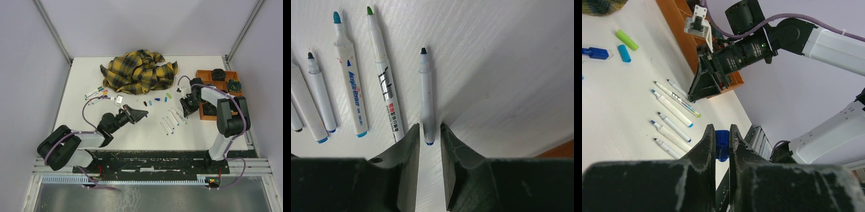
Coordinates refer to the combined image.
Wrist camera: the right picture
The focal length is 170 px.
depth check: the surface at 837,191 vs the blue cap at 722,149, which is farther the blue cap at 722,149
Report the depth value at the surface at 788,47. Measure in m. 0.328 metres
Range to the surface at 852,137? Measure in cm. 37.8 centimetres
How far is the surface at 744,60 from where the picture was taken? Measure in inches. 14.2 inches
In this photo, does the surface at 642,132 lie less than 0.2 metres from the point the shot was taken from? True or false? false
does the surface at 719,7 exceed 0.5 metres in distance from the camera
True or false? true
